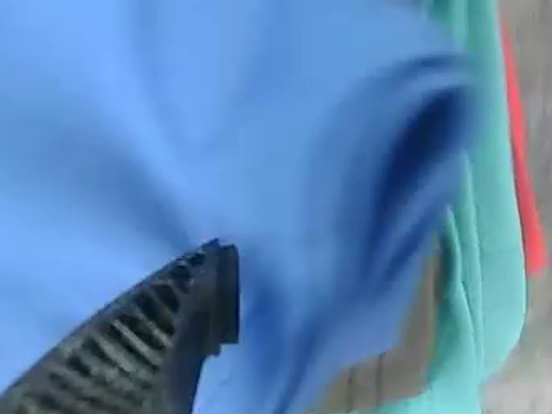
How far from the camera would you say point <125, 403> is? 9.4 centimetres
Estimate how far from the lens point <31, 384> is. 9.4 centimetres
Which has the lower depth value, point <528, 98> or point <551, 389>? Point <528, 98>
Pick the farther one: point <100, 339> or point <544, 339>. Point <544, 339>
